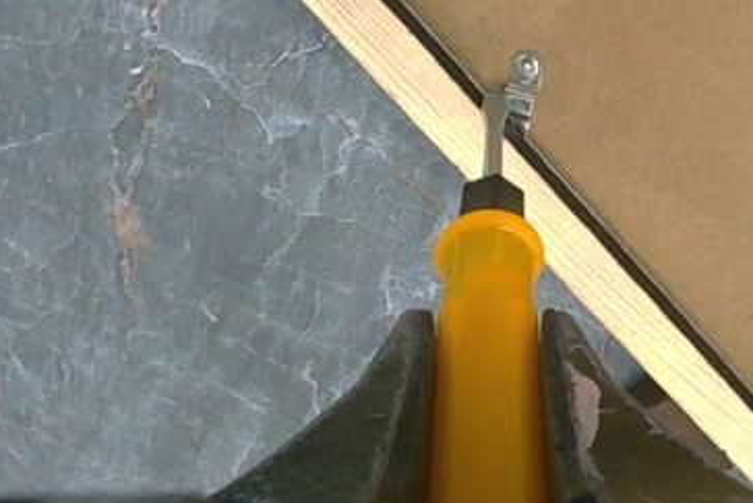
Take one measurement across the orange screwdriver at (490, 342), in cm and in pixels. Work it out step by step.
True span ≈ 1.5 cm
Edges: (437, 342), (538, 342)
Span in the image = 538 − 437 = 101 px
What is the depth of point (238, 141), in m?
0.252
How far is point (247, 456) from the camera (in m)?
0.306
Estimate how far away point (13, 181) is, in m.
0.275
